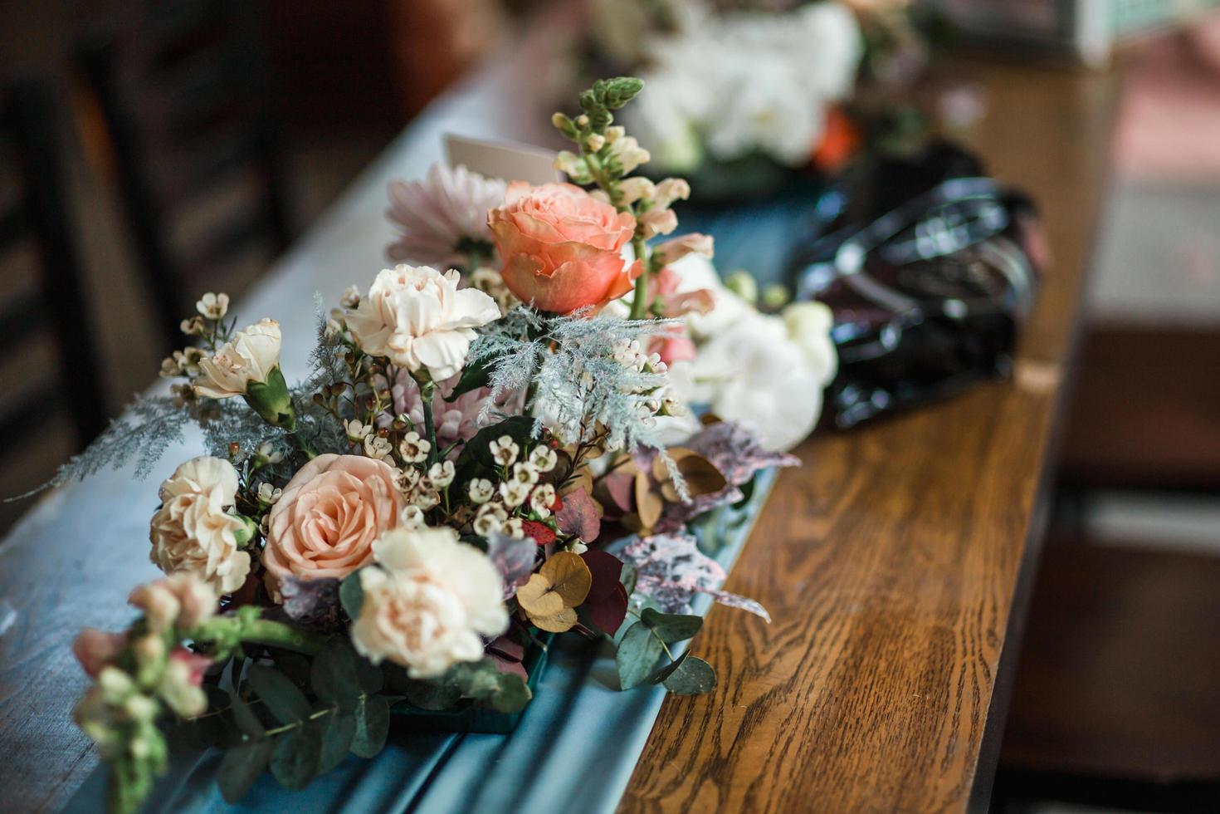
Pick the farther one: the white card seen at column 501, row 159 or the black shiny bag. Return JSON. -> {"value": "black shiny bag"}
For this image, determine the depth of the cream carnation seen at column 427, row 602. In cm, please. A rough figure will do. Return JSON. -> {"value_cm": 72}
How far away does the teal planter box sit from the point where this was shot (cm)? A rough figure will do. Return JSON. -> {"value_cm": 84}
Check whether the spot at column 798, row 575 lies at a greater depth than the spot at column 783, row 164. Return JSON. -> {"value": false}
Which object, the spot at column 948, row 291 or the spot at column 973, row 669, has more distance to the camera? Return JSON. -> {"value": "spot at column 948, row 291"}
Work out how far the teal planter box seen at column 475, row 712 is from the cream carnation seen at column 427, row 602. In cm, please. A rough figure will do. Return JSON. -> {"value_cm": 14}
